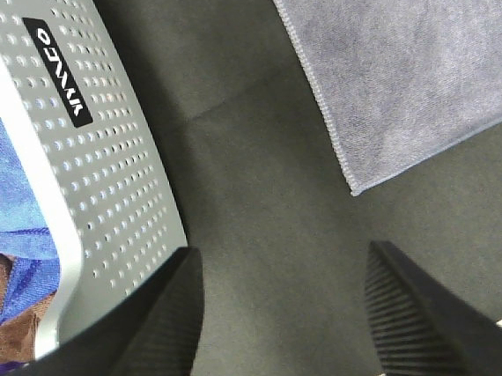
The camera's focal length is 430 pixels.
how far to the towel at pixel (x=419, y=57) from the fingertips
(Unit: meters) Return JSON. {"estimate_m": 0.239}
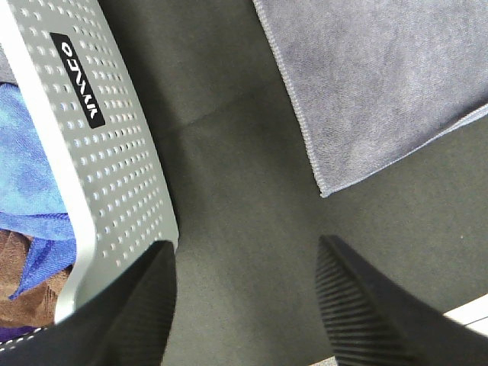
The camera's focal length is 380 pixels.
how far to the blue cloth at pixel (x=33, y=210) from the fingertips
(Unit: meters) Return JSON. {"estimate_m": 0.250}
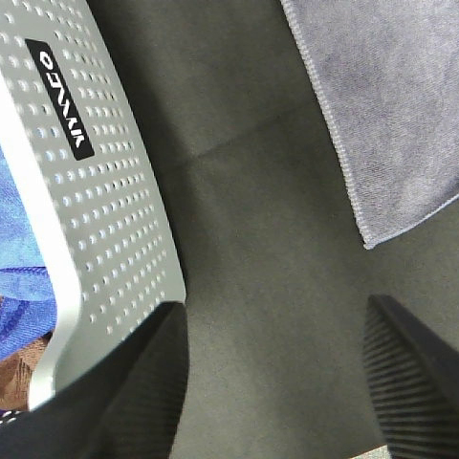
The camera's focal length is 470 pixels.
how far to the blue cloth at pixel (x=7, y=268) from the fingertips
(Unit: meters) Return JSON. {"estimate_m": 0.253}
